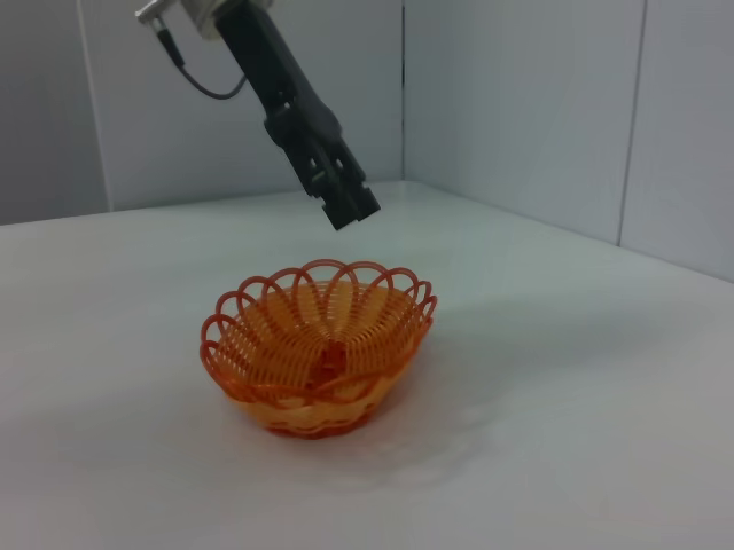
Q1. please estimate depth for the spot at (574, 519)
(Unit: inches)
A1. About 11.3 inches.

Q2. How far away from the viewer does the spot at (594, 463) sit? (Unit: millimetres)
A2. About 323 millimetres.

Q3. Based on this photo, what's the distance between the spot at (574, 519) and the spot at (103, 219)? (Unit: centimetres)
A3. About 64.4 centimetres.

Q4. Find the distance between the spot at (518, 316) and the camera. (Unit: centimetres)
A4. About 49.3 centimetres.

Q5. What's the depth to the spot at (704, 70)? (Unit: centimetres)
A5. About 54.6 centimetres.

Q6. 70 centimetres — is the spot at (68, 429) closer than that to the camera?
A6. Yep.

